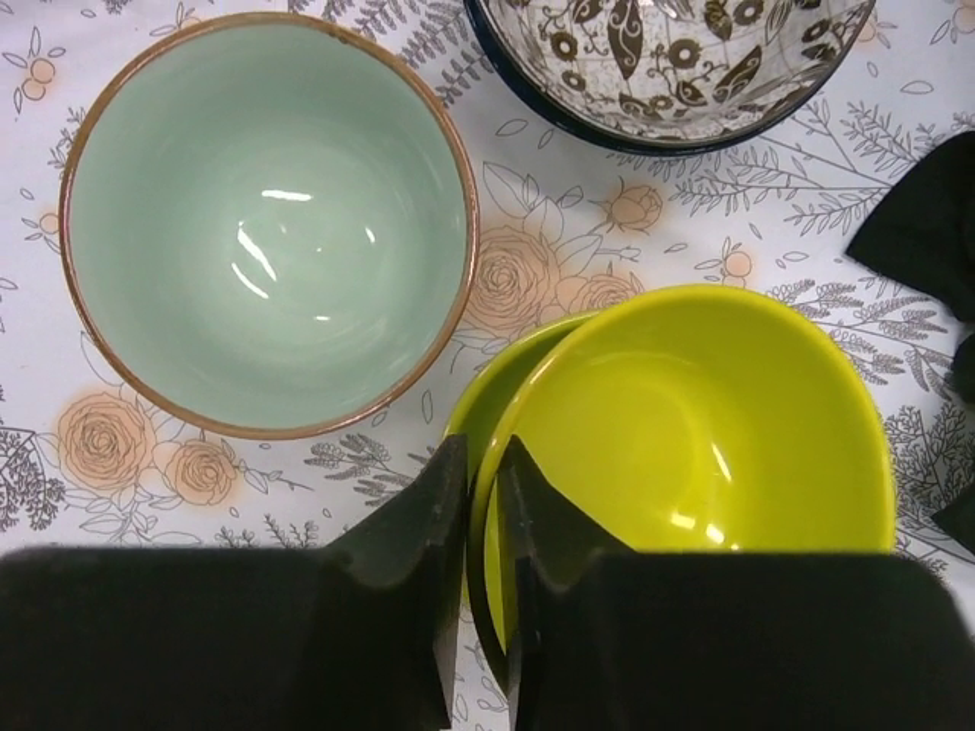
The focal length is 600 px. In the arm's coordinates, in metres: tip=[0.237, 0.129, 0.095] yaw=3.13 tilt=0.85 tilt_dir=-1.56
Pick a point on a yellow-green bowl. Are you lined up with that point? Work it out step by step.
Yellow-green bowl: pixel (701, 419)
Spot straight below the gripper: (482, 449)
Error right in the image ≈ 0.061 m
Error up in the image ≈ 0.006 m
Image right, in the arm's axes = (cos(yaw), sin(yaw)) = (cos(3.13), sin(3.13)) = (-1.000, 0.012)
Image up, in the arm's axes = (-sin(yaw), cos(yaw)) = (-0.012, -1.000)
Move = error right × image right + error up × image up = 0.061 × (-1.000, 0.012) + 0.006 × (-0.012, -1.000) = (-0.061, -0.005) m
Goal = tip + move = (0.237, 0.129) + (-0.061, -0.005) = (0.176, 0.124) m
Length of the move = √((-0.061)² + (-0.005)²) = 0.061 m
Lined up (within 0.02 m)? 0.061 ≥ 0.02, so no
